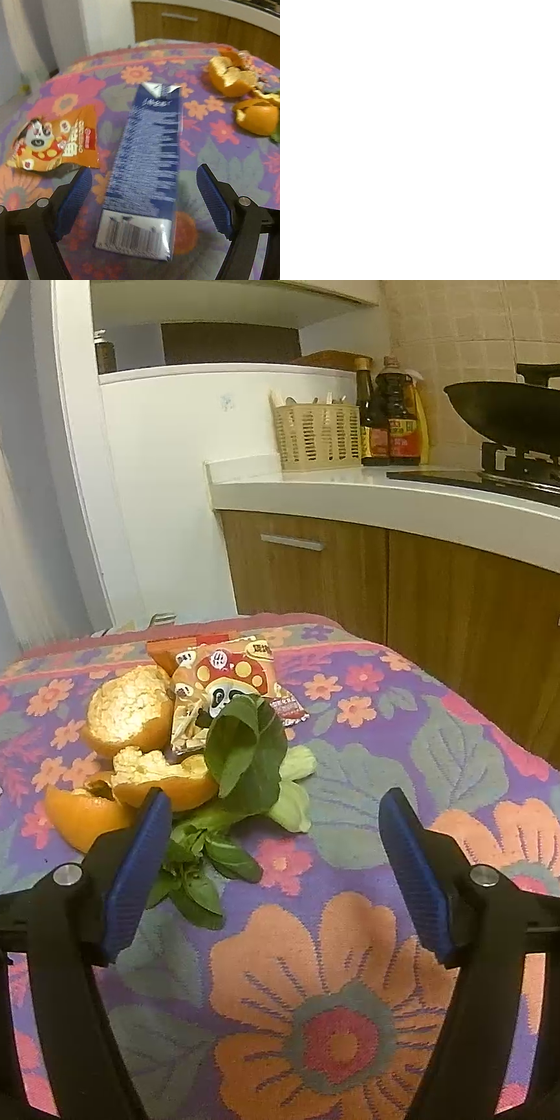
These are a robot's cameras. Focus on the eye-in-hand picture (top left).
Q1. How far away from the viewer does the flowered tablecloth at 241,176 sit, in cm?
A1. 13.9 centimeters, roughly.

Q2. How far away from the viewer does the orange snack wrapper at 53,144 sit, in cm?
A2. 15.7 centimeters, roughly.

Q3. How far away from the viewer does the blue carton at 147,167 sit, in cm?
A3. 9.0 centimeters, roughly.

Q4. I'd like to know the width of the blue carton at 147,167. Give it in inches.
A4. About 1.4 inches, judging by the image.

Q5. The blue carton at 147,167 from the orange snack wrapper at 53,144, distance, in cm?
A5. Just about 11.8 centimeters.

